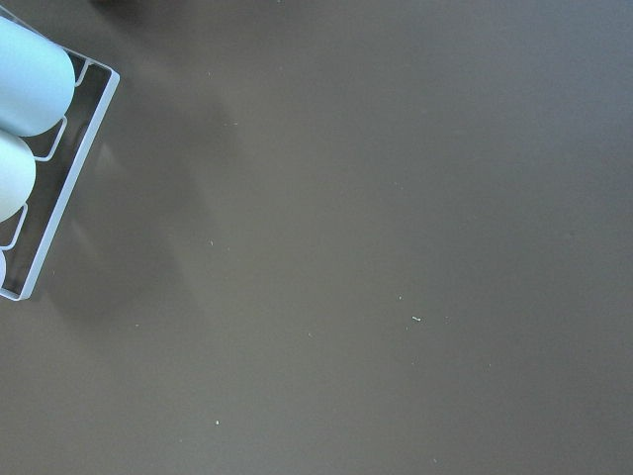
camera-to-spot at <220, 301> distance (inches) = 16.5
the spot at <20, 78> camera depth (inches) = 12.0
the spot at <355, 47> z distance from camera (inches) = 16.4
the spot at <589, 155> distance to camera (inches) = 16.2
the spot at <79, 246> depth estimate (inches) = 16.6
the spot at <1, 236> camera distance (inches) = 16.4
